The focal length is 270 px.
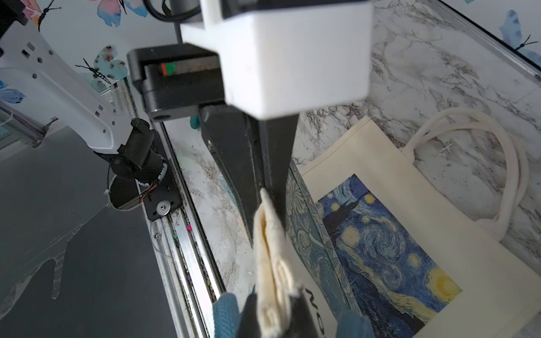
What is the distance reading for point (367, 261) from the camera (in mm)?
446

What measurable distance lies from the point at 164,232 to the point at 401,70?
1.946ft

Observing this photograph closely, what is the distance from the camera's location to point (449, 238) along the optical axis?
435 millimetres

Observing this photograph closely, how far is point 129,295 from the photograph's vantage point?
0.484 m

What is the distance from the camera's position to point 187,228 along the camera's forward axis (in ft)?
1.706

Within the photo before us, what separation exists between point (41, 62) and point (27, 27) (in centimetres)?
3.4

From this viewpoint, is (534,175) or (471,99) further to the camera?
(471,99)

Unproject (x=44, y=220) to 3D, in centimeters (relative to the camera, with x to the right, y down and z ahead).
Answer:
(-48.7, 10.2, 57.4)

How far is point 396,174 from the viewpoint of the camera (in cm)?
49.1

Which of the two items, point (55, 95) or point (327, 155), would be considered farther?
point (327, 155)

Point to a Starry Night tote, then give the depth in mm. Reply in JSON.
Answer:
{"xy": [422, 252], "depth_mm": 438}

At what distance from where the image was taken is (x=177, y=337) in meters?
0.446

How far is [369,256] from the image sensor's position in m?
0.448

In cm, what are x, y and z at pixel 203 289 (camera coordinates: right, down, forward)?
(-11.7, 19.3, 47.0)

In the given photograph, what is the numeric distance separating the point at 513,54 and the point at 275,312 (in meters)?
0.755

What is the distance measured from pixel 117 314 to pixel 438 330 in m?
0.518

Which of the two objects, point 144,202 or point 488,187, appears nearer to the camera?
point 488,187

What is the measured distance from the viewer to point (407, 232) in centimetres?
45.0

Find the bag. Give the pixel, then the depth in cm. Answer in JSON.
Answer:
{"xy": [270, 244], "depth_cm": 10.1}
